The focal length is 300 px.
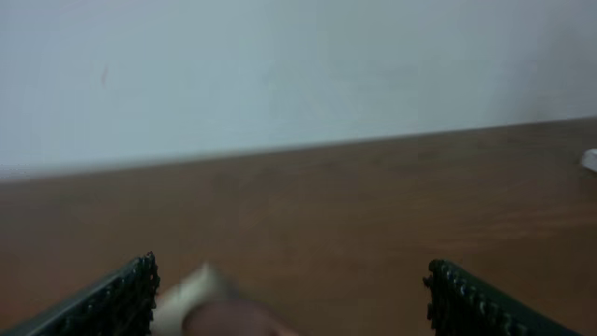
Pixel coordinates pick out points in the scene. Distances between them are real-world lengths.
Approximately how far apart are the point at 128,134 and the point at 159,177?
0.13m

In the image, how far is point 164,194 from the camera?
1.500 ft

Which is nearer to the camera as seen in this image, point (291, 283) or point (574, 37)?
point (291, 283)

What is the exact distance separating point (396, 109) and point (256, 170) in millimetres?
334

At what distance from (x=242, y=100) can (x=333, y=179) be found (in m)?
0.23

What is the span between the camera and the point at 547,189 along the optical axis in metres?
0.47

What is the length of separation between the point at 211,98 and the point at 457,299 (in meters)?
0.55

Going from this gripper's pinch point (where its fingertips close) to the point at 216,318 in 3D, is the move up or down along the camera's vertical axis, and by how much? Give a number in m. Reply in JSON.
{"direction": "down", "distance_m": 0.100}

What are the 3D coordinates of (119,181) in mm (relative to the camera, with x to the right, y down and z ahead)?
(-294, 22, 490)

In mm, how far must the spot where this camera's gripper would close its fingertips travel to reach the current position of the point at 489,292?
52

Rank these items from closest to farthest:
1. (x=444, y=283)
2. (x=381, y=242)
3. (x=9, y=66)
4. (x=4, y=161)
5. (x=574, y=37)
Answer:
(x=444, y=283), (x=381, y=242), (x=9, y=66), (x=4, y=161), (x=574, y=37)

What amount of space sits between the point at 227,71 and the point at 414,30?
36.5cm

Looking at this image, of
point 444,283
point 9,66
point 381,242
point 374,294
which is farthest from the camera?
point 9,66

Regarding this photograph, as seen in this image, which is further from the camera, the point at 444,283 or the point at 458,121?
the point at 458,121

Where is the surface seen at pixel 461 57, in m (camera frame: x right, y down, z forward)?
(0.333, -0.230, 0.625)

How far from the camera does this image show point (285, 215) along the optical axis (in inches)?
16.31

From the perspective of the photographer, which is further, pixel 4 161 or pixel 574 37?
pixel 574 37

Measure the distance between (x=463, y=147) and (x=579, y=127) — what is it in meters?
0.37

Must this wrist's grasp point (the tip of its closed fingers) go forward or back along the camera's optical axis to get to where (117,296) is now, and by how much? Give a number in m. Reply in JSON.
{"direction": "back", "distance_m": 0.022}

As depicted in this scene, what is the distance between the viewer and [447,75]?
2.087ft

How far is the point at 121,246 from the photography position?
1.171ft

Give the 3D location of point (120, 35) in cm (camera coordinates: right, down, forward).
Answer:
(-29.3, -21.5, 48.9)

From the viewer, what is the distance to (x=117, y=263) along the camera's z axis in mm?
334

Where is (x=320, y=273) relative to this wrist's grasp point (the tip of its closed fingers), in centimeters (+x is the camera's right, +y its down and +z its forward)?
(2.2, 7.9, 23.0)

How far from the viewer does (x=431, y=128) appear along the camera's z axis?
68.7cm

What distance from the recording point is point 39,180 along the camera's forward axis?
491 mm

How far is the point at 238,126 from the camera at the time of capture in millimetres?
596
